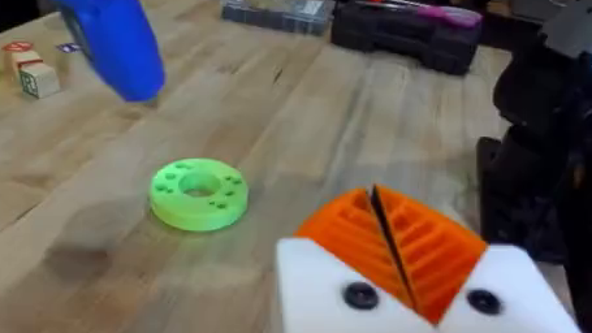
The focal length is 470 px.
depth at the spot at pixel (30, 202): 40 centimetres
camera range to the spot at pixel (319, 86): 68 centimetres
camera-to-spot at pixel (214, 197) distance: 41 centimetres
